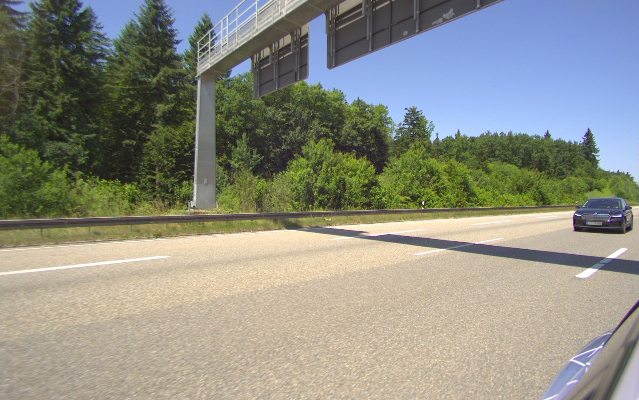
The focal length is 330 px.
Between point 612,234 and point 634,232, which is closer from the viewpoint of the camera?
point 612,234

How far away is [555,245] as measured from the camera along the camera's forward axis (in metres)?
10.6

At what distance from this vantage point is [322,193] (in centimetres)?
2479

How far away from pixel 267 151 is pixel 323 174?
91.7 feet

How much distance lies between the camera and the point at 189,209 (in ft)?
52.8

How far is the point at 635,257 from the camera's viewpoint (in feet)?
27.4

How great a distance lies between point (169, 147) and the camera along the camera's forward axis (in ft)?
129

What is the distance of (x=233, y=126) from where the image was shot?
43996 mm

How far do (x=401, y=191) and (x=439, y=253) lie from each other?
2311cm

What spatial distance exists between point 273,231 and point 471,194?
3028 cm

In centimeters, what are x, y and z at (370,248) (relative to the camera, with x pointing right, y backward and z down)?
(164, -977, 149)

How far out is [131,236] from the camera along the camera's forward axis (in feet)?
39.9

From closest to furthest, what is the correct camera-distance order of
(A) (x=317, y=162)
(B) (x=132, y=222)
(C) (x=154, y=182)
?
(B) (x=132, y=222) < (A) (x=317, y=162) < (C) (x=154, y=182)

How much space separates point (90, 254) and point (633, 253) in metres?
14.6

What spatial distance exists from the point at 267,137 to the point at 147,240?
40.8 m

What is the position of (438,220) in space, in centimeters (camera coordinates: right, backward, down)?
(840, -2248, 159)

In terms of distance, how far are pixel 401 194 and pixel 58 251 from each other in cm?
2751

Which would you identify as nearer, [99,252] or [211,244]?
[99,252]

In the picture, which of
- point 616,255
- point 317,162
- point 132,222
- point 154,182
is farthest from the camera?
point 154,182

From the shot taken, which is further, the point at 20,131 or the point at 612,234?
the point at 20,131

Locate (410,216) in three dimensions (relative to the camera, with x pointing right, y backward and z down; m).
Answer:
(6.78, -23.56, 1.40)

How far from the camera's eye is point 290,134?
46.8 metres

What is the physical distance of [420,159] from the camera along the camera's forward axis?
33.3 meters
